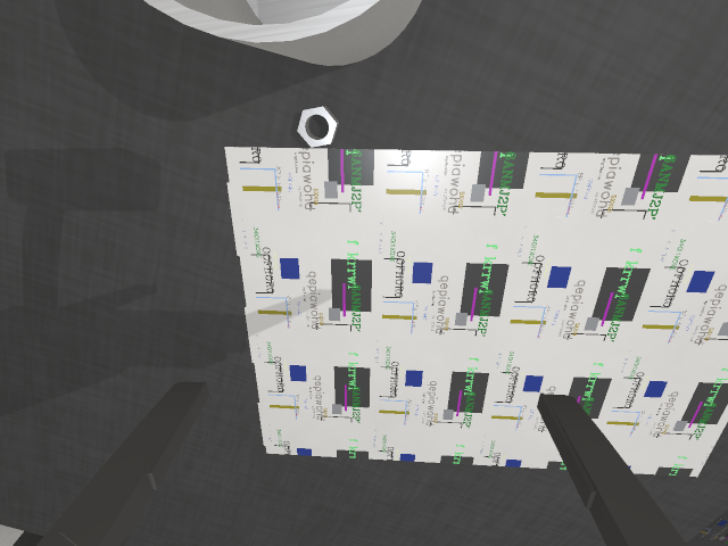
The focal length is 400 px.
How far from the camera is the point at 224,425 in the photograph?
0.894ft

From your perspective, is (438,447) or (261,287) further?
(438,447)

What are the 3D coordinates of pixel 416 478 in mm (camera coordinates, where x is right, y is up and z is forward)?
(38, -148, 284)

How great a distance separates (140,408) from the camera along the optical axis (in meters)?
0.270

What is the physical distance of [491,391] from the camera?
24.6 cm

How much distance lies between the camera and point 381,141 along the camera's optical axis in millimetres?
186

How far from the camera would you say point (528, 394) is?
24.5cm

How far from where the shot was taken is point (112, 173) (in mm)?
200

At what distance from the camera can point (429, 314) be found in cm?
22.5

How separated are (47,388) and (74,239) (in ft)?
0.398

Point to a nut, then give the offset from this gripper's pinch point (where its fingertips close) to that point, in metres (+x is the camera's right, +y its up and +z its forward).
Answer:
[306,131], offset (-0.028, 0.096, 0.077)

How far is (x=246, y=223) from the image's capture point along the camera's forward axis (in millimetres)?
208

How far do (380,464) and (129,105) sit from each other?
0.265 meters

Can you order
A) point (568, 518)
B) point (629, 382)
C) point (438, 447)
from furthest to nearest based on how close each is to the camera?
point (568, 518) > point (438, 447) > point (629, 382)

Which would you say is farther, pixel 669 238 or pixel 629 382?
pixel 629 382

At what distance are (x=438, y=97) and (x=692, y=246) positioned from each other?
14.9cm

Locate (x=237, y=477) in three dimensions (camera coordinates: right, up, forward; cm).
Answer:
(-9.5, -15.2, 29.5)

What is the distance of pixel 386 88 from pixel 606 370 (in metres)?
0.203
